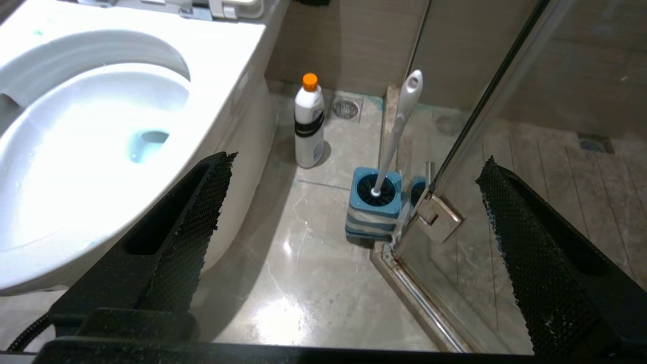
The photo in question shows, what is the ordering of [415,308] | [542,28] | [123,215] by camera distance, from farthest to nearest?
[415,308] → [123,215] → [542,28]

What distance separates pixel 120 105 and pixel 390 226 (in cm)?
55.5

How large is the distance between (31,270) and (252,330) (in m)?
0.42

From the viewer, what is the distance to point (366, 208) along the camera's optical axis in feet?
2.04

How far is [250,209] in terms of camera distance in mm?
780

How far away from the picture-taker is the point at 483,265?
439 mm

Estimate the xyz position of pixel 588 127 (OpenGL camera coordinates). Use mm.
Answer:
(212, 43, -261)

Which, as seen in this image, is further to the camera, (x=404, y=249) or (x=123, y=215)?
(x=404, y=249)

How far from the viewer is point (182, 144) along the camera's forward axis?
1.303 ft

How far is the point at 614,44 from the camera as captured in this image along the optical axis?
8.80 inches

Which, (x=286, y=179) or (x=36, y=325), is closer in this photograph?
(x=36, y=325)

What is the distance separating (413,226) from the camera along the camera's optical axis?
0.53 metres

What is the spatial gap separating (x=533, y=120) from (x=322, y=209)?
56.2 centimetres

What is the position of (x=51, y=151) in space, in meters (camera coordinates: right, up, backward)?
(-0.441, 0.048, -0.521)

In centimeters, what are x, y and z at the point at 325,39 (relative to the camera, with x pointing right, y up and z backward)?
(0.1, 39.7, -91.0)

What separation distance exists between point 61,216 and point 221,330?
0.34 meters

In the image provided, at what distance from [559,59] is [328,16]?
71.4 cm

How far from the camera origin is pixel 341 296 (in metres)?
0.69

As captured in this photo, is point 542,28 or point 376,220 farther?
point 376,220

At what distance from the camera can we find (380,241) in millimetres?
702

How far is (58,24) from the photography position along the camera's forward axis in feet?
1.68

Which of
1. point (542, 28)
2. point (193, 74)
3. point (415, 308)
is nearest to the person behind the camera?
point (542, 28)

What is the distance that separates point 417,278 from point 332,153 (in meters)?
0.42
